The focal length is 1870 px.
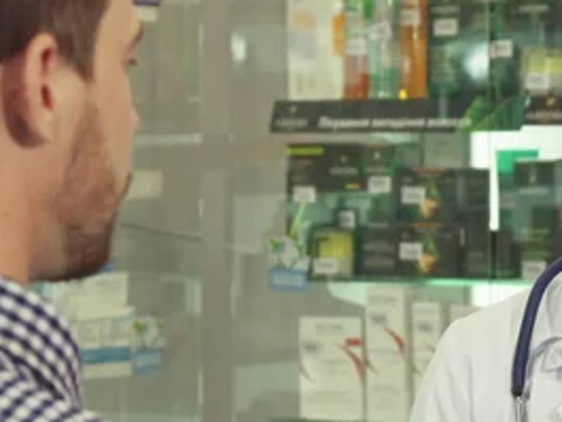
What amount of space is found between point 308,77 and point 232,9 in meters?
0.34

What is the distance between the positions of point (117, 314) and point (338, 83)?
2.85 feet

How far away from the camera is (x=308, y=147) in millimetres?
5115

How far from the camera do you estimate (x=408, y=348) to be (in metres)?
5.02

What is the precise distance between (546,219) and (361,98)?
1.94ft

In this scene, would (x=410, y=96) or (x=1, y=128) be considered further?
(x=410, y=96)

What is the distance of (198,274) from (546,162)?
1063 millimetres

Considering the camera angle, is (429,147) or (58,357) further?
(429,147)

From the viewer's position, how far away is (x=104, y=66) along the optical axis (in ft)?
4.68

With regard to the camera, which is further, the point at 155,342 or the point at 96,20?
the point at 155,342

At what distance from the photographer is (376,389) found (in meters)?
5.07

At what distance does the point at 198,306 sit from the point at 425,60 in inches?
38.1

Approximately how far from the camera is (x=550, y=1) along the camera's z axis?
484cm

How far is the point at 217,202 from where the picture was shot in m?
5.26

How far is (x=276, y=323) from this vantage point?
5263 mm

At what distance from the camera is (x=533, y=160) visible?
4893 millimetres

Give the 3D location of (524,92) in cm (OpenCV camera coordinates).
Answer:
(64, -31, 488)

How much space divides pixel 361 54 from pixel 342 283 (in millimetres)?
638

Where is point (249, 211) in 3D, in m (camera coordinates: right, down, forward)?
(-0.09, 0.00, 5.24)

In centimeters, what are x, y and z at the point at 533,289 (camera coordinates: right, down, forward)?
(36, 11, 263)

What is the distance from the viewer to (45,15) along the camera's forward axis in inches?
53.3
